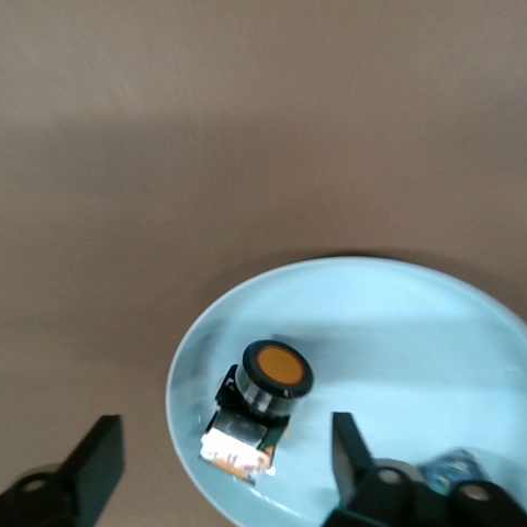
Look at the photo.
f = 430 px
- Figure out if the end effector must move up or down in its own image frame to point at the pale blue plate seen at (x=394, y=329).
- up
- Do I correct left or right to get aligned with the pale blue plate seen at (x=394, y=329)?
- right
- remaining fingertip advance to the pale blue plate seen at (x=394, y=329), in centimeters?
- 4.0 centimetres
